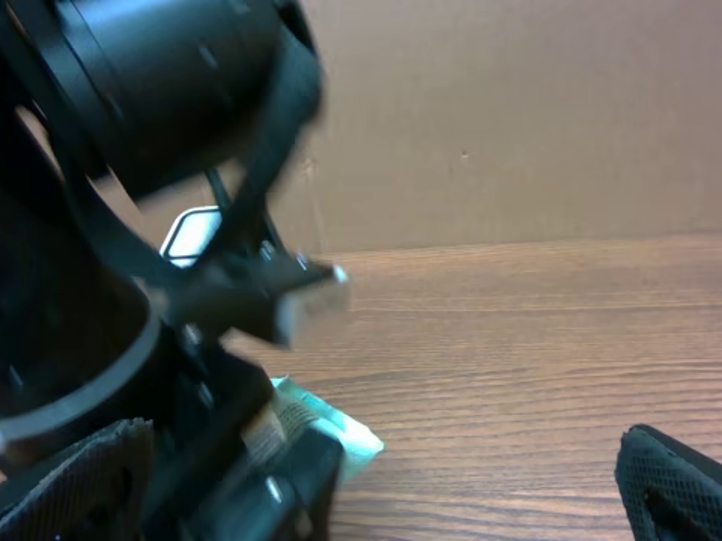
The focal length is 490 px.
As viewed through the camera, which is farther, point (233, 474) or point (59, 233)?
point (233, 474)

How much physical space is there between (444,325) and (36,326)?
38.0 centimetres

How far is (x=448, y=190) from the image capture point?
1.967 feet

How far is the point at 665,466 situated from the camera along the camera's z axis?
0.251 feet

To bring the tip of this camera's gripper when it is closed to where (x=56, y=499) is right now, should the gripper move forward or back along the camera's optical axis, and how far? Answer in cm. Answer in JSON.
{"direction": "back", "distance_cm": 2.3}

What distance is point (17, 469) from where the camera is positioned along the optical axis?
0.451ft

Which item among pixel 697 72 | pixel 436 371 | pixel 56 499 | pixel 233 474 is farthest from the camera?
pixel 697 72

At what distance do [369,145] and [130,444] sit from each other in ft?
1.757

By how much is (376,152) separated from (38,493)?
55.7cm

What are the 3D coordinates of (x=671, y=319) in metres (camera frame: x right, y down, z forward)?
(0.281, 0.044, 0.423)

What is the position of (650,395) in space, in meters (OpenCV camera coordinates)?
(0.212, 0.092, 0.344)

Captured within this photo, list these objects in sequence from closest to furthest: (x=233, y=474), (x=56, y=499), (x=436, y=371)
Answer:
(x=56, y=499), (x=233, y=474), (x=436, y=371)

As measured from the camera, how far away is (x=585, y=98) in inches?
20.80

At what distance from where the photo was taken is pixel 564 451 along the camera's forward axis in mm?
311

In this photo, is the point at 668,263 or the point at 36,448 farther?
the point at 668,263

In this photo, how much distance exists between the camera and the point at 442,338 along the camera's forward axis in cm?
44.4

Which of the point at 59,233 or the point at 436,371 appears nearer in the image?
the point at 59,233

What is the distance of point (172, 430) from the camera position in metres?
0.149

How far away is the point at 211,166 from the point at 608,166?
549 mm

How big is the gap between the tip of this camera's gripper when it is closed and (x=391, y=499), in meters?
0.231

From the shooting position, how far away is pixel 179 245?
54.7 centimetres

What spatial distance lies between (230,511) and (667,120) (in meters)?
0.589

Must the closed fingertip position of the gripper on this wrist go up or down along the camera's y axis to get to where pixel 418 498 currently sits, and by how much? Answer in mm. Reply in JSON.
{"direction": "down", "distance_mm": 105}

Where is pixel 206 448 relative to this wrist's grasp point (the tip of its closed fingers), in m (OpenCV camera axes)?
(-0.049, 0.017, 0.047)

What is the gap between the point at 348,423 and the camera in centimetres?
21.3

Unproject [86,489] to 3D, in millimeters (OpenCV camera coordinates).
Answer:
(-43, 34, 79)

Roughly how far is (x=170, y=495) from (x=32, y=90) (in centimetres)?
10.4
